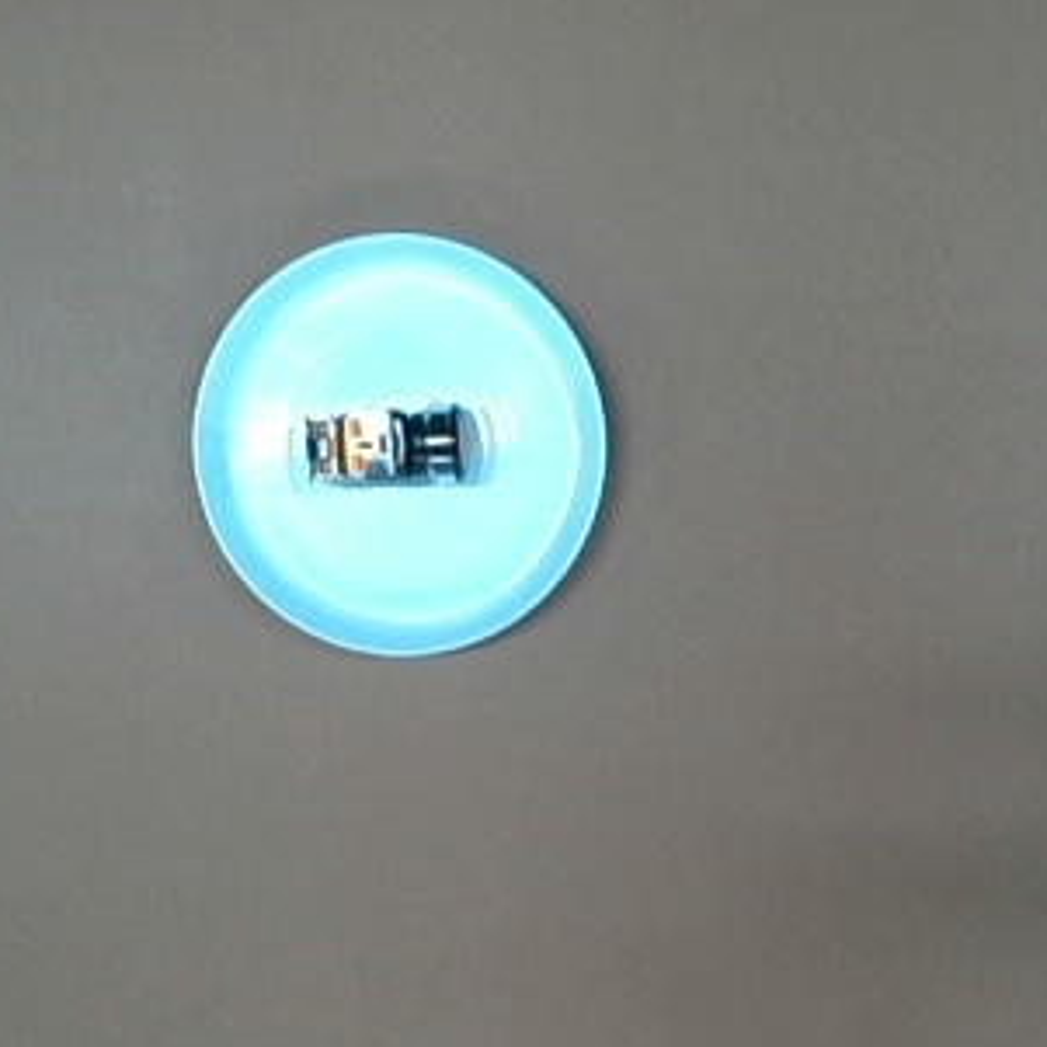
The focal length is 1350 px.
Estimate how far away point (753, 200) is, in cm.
59.8
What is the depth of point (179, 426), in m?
0.620
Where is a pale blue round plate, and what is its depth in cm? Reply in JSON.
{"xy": [387, 318], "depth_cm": 60.2}
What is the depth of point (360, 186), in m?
0.603
